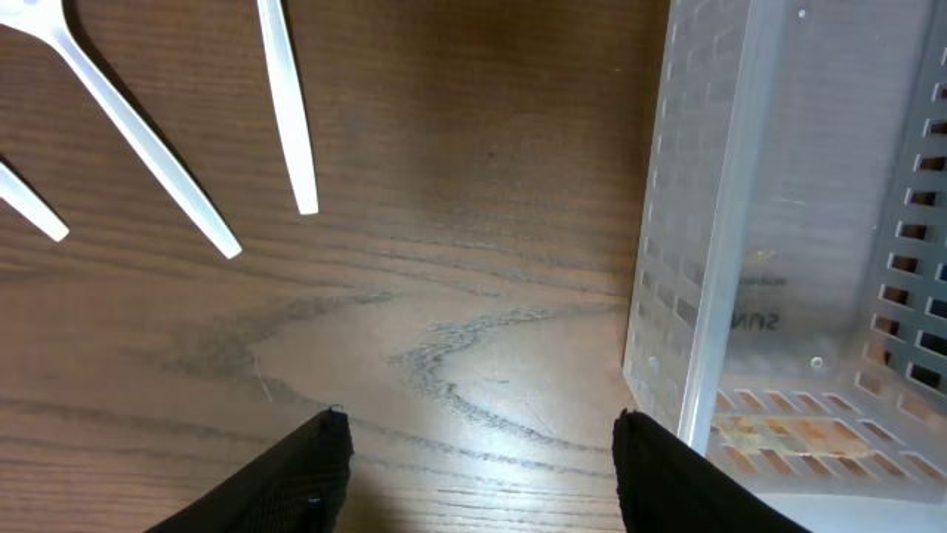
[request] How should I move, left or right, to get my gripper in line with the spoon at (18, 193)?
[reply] left
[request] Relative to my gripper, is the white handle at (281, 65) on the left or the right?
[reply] left
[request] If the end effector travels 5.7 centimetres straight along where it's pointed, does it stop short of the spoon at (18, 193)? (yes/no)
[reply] yes
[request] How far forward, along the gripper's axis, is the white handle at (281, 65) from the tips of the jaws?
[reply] 13.4 centimetres
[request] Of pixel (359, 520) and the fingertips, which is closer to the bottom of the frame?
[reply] pixel (359, 520)
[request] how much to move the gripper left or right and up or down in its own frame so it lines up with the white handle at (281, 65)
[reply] left: 7.7 centimetres / up: 6.1 centimetres
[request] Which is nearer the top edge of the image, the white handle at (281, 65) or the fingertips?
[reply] the white handle at (281, 65)
